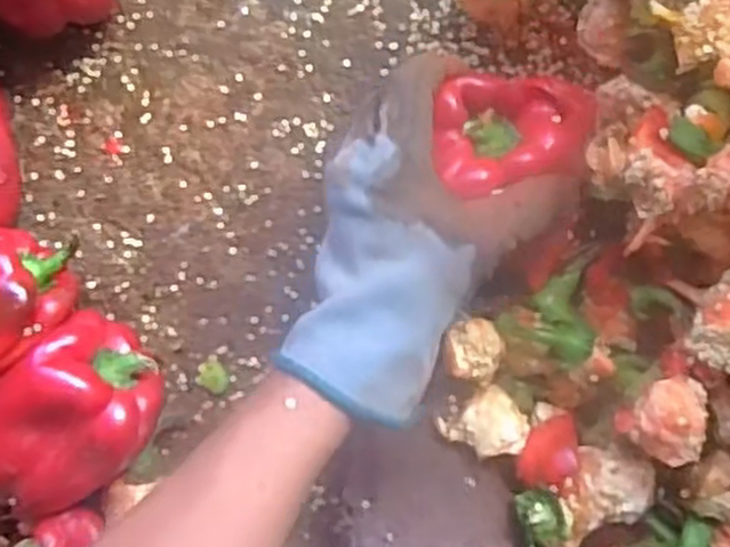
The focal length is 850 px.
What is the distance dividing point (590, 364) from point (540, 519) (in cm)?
7.5

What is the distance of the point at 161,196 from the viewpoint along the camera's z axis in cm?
47.4

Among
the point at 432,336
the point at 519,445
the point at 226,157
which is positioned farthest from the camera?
the point at 226,157

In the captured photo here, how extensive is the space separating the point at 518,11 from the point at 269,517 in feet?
0.84

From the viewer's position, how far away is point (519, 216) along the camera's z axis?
35.0 cm

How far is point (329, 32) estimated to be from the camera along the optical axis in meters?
0.44

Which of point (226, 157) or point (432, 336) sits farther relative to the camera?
point (226, 157)

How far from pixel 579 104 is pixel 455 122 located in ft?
0.20

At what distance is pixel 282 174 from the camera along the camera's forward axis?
1.520 feet

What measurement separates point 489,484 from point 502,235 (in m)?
0.14

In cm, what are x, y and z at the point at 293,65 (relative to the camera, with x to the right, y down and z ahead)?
(-3.9, -11.4, 44.9)

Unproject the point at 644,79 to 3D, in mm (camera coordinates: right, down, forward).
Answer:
(134, -93, 388)

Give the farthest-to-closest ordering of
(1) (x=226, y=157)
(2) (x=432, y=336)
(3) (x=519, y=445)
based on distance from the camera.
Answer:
1. (1) (x=226, y=157)
2. (3) (x=519, y=445)
3. (2) (x=432, y=336)

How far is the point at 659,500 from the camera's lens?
0.43 meters

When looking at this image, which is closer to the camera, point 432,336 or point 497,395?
point 432,336

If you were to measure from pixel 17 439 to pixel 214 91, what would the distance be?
0.20 m

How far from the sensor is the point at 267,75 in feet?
1.49

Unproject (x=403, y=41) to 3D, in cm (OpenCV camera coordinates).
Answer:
(2.1, -12.4, 43.5)

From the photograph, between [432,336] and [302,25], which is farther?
[302,25]

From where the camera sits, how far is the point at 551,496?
0.41m

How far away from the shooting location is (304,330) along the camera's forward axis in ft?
1.14

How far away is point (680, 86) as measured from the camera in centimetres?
38.6

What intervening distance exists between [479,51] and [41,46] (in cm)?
23.7
